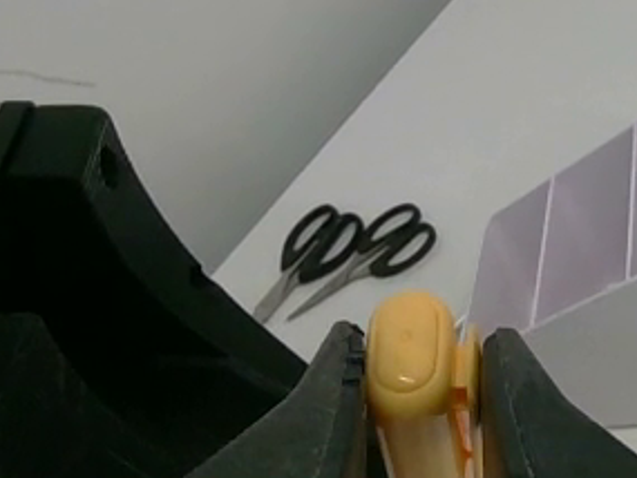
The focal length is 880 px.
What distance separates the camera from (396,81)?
73.4 cm

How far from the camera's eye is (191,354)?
0.173 m

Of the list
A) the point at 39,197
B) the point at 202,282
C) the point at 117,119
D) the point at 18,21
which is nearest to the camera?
the point at 39,197

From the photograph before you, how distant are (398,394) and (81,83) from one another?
0.603 m

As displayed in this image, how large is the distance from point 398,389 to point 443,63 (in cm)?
61.2

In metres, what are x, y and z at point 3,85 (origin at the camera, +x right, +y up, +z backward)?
(-0.221, 0.109, -0.656)

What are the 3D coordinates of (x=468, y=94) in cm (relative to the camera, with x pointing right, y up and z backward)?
(11.6, 11.2, -67.0)

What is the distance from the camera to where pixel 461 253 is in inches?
22.07

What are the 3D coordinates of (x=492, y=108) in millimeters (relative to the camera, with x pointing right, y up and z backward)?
(131, 98, -644)

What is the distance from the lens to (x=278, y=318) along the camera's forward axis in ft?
2.004

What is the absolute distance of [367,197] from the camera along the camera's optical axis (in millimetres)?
649

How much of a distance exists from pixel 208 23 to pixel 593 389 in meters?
0.476

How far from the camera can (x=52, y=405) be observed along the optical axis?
0.418 feet

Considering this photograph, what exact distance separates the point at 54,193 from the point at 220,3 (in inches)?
24.51

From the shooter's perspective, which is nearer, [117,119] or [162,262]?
[162,262]

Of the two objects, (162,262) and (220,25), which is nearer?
(162,262)

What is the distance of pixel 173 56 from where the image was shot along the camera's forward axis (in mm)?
728

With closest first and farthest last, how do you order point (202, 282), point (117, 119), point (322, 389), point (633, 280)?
point (322, 389), point (202, 282), point (633, 280), point (117, 119)

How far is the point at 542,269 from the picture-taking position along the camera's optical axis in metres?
0.395

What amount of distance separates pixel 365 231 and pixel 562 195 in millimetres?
212

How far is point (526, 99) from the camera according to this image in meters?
0.630

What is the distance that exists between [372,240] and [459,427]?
0.472 meters

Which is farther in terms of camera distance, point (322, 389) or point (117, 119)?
point (117, 119)
